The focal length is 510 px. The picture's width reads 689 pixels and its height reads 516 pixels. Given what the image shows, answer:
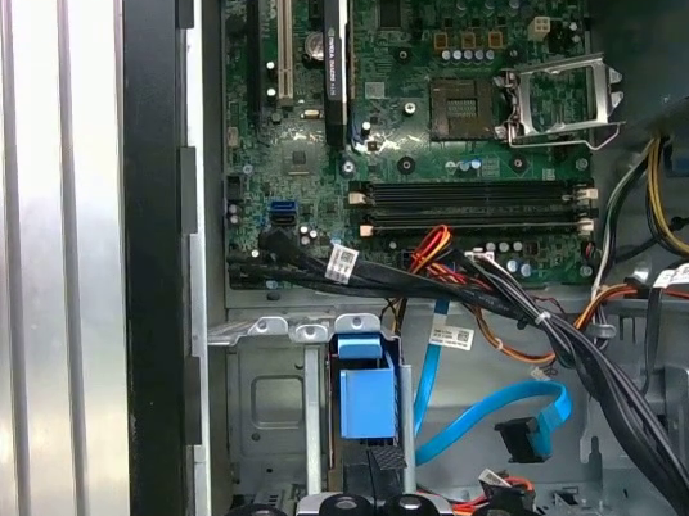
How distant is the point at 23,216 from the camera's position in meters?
0.351

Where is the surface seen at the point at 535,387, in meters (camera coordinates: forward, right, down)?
(0.229, 0.086, 0.058)

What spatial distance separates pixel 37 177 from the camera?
35.3 cm

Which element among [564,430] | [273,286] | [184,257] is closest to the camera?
[184,257]

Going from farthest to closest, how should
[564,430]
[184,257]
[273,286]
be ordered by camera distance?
[564,430]
[273,286]
[184,257]

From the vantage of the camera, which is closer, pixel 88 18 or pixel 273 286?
pixel 273 286

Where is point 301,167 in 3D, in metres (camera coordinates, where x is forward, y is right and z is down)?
(0.339, -0.028, -0.060)

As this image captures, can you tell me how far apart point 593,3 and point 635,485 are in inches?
12.50

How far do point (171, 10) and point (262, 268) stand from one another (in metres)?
0.142

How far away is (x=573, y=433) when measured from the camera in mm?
351

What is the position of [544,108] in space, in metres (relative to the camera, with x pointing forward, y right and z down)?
(0.346, 0.134, -0.100)

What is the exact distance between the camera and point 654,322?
26.6 cm

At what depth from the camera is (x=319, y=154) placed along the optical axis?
1.118 feet

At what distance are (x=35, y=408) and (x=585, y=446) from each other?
35.8 cm

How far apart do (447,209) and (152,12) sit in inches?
8.37

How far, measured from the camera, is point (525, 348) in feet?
1.140

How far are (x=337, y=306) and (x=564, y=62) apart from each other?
0.710ft

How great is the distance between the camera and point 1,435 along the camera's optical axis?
1.121ft

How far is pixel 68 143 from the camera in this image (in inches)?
13.99

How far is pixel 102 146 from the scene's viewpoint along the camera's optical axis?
356 millimetres

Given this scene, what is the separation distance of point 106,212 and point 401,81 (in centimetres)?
22.3

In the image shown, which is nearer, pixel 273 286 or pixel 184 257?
pixel 184 257
